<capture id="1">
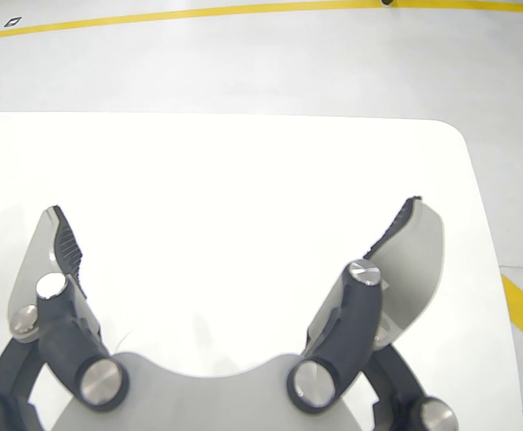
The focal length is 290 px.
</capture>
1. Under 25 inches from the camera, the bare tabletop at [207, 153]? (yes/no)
Yes
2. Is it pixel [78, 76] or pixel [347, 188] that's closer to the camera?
pixel [347, 188]
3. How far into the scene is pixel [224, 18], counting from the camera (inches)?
59.0
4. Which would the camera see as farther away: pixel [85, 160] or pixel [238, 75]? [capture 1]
pixel [238, 75]
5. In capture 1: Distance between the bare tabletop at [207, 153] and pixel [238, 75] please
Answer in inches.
43.2
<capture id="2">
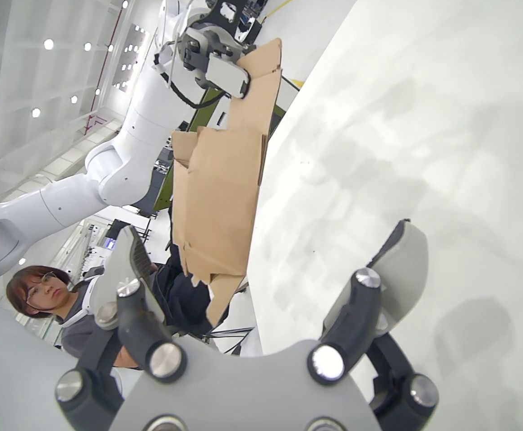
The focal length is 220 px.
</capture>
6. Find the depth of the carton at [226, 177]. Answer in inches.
6.9
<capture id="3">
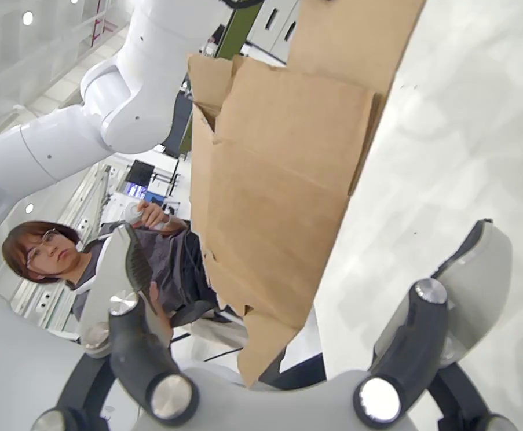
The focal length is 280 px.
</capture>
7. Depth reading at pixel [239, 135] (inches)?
5.2
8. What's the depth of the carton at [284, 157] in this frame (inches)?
4.6
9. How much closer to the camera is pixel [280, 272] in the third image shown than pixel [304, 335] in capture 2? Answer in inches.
5.7
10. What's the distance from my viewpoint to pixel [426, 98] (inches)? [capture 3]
10.7
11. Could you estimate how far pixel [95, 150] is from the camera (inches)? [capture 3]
16.8
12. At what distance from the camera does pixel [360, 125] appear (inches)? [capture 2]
12.4
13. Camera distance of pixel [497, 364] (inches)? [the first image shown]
10.1
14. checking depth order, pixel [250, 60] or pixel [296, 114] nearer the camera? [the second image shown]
pixel [250, 60]
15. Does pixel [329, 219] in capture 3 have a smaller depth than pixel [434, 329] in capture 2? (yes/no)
Yes
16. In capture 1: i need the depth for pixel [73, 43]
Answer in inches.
56.5
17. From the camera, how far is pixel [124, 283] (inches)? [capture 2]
3.3
